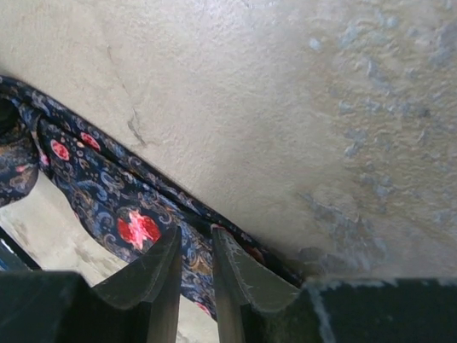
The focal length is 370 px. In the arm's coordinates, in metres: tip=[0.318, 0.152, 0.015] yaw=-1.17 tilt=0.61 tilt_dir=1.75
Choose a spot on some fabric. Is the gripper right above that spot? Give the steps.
Fabric: pixel (130, 204)
Spot straight below the gripper: (202, 226)
Gap right in the picture ≈ -0.039 m
Gap up in the picture ≈ -0.007 m (measured parallel to the ground, though from here the point appears above the landing spot)
Picture right, in the arm's axes = (cos(yaw), sin(yaw)) = (cos(-1.17), sin(-1.17)) = (0.390, -0.921)
Picture up, in the arm's axes = (-sin(yaw), cos(yaw)) = (0.921, 0.390)
Move = gap right · picture right + gap up · picture up = -0.039 · (0.390, -0.921) + (-0.007) · (0.921, 0.390) = (-0.022, 0.033) m
New position = tip + move = (0.318, 0.152) + (-0.022, 0.033) = (0.296, 0.185) m
Length of the move = √((-0.022)² + 0.033²) = 0.040 m
Lined up (within 0.02 m)? 0.040 ≥ 0.02, so no
